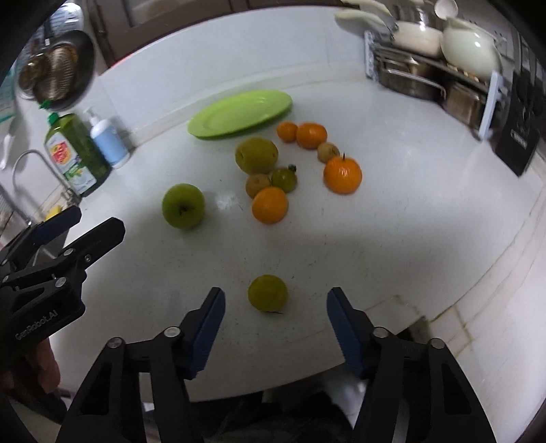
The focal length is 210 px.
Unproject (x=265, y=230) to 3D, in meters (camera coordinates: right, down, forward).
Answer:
(-0.011, -0.004, 0.210)

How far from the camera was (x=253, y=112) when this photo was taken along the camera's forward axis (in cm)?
38.3

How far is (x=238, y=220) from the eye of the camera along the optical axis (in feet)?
0.733

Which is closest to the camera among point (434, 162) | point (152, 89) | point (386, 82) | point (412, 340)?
point (412, 340)

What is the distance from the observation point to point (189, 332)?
74mm

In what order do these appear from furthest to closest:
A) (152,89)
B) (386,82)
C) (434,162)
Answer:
1. (386,82)
2. (152,89)
3. (434,162)

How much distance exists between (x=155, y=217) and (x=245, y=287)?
0.573 feet

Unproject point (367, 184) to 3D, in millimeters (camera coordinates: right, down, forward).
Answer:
(105, -57, 222)

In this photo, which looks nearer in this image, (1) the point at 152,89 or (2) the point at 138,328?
(2) the point at 138,328

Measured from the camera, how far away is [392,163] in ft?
0.775

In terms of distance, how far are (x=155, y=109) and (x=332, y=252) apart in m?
0.550

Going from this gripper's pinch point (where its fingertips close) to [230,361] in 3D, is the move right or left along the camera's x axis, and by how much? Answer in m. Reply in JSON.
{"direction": "left", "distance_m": 0.037}

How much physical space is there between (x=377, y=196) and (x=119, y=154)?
54.7 centimetres

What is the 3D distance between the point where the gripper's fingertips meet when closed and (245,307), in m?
0.052

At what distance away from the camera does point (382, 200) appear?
20.5 cm

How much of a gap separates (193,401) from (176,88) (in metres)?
0.602

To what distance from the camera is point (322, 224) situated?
20.2 centimetres

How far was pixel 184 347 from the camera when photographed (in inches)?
2.62

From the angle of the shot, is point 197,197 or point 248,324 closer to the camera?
point 248,324

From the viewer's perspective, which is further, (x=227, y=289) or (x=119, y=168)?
(x=119, y=168)

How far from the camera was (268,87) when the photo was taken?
0.457 metres

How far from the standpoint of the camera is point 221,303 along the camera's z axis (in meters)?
0.105

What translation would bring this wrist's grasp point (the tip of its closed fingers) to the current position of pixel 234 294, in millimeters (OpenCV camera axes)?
(-37, 16, 46)

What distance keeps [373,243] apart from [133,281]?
0.867 ft

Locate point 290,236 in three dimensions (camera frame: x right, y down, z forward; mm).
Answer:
(14, 2, 200)

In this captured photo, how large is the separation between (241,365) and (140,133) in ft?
1.904

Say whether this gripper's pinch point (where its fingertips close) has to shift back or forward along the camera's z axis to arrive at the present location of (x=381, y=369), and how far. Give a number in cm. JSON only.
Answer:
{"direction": "back", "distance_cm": 7.6}
